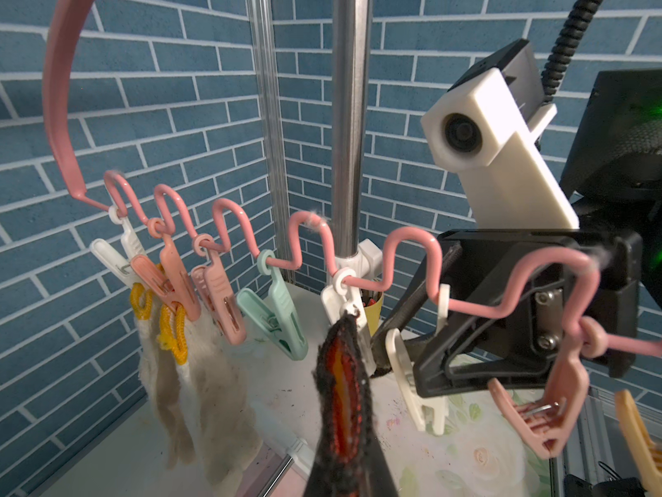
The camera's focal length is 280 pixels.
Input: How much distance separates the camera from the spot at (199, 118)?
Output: 54.8 centimeters
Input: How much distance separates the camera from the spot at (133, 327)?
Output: 52.4 centimeters
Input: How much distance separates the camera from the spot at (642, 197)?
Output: 14.2 centimeters
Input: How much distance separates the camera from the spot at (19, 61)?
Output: 34.8 centimeters
